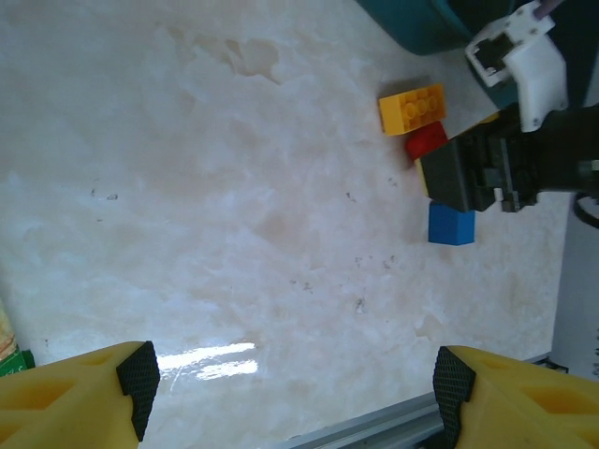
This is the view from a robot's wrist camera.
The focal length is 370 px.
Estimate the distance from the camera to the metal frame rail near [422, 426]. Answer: ~40.3 cm
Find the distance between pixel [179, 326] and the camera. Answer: ~22.9 cm
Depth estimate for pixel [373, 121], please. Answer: ~31.3 cm
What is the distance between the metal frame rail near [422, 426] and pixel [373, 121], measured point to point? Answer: ~33.1 cm
